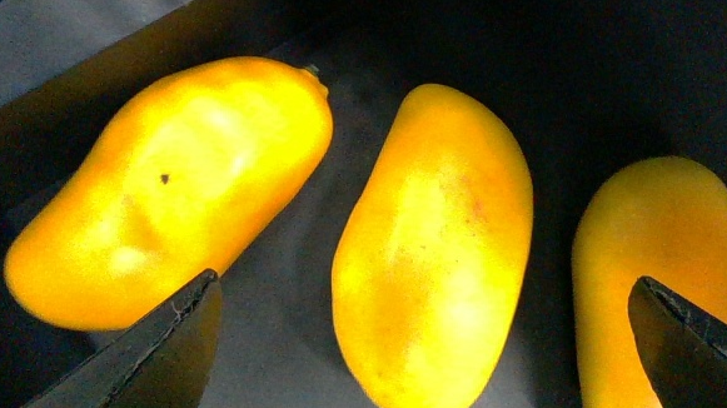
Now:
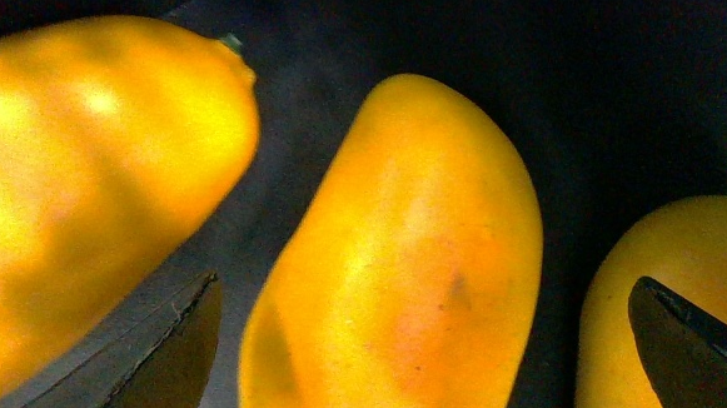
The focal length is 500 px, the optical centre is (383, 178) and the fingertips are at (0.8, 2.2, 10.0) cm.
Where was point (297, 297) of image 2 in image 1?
[371, 224]
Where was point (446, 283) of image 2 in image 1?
[469, 205]
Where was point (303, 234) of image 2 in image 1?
[371, 187]
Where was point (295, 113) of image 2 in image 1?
[352, 117]
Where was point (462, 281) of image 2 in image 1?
[479, 204]
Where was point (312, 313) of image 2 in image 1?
[382, 232]
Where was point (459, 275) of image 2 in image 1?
[477, 200]
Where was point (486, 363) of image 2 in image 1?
[500, 258]
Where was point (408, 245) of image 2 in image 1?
[442, 182]
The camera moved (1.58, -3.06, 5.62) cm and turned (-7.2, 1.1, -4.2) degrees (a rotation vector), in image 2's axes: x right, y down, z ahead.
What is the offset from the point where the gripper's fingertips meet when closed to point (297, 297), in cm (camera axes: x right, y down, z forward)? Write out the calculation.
Same point in image 1: (371, 224)
Lens distortion: small
Without the rotation = (371, 224) rotated by (7.2, -1.1, 4.2) degrees = (360, 160)
Shift in y = 160 - 297 = -137 px
Pixels from centre = 160 - 178 = -18 px
Depth = (focal length × move down - pixels from centre × move ahead) / shift = (500 × (-3.06) - (-18) × 5.62) / (-137) = (-1530 - (-101.16)) / (-137) = -1428.84 / (-137) = 10.4 cm
Right of the camera = (x - centre x) × depth / focal length = (297 - 383) × 10.4 / 500 = -1.8 cm
Down from the camera = (y - centre y) × depth / focal length = (297 - 178) × 10.4 / 500 = 2.5 cm
Offset = (right, down, depth) - fingertips = (-1.8, 2.5, 10.4) - (0.8, 2.2, 10.0) = (-2.6, 0.3, 0.4) cm
Between the fingers? maybe
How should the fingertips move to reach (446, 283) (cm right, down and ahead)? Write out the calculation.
Same point in image 1: (469, 205)
Lens distortion: small
Without the rotation = (469, 205) rotated by (7.2, -1.1, 4.2) degrees = (459, 148)
Shift in y = 148 - 283 = -135 px
Pixels from centre = 148 - 178 = -30 px
Depth = (focal length × move down - pixels from centre × move ahead) / shift = (500 × (-3.06) - (-30) × 5.62) / (-135) = (-1530 - (-168.6)) / (-135) = -1361.4 / (-135) = 10.1 cm
Right of the camera = (x - centre x) × depth / focal length = (446 - 383) × 10.1 / 500 = 1.3 cm
Down from the camera = (y - centre y) × depth / focal length = (283 - 178) × 10.1 / 500 = 2.1 cm
Offset = (right, down, depth) - fingertips = (1.3, 2.1, 10.1) - (0.8, 2.2, 10.0) = (0.5, -0.1, 0.1) cm
Between the fingers? yes
